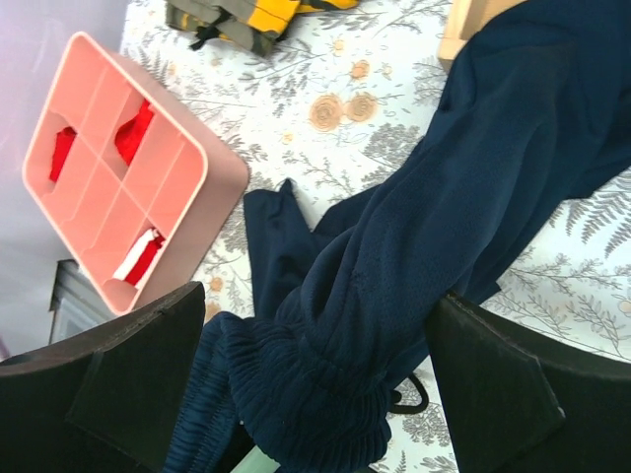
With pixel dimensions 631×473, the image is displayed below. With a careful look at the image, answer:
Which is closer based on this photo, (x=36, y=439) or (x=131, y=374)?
(x=36, y=439)

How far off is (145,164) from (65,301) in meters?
0.368

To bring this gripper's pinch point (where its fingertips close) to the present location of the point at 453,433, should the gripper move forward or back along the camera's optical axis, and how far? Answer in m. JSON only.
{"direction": "back", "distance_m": 0.034}

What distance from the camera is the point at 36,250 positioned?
0.619m

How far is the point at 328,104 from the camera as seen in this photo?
0.414 m

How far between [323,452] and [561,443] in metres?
0.093

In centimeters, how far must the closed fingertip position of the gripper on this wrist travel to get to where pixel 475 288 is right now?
20.6

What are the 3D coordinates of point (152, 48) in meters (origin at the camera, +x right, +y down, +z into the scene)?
(-0.232, -0.273, 0.544)

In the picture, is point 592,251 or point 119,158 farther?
point 119,158

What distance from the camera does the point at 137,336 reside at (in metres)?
0.094

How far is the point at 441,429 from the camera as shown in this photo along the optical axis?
366 mm

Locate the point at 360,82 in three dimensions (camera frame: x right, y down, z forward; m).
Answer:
(0.046, -0.163, 0.396)

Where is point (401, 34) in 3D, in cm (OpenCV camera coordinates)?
(8.4, -20.1, 37.4)

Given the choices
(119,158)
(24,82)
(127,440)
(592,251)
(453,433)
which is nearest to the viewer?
(127,440)

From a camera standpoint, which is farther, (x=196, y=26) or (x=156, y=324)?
(x=196, y=26)

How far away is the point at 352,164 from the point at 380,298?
28.7 cm

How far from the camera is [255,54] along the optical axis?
427mm

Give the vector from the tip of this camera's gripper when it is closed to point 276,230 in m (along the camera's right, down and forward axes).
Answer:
(-0.040, -0.030, 0.258)

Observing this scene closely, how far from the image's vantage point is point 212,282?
499 mm

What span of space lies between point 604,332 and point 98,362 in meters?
0.357

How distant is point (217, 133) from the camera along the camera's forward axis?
48.9 cm

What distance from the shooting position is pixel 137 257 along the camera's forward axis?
466 mm

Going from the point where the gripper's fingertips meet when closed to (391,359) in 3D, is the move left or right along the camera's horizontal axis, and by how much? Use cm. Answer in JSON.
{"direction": "right", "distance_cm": 2.8}

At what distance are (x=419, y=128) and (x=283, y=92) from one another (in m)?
0.166

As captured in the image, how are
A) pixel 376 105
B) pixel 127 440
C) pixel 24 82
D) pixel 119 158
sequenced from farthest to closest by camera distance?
pixel 24 82 > pixel 119 158 > pixel 376 105 > pixel 127 440

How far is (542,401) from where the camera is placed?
69 millimetres
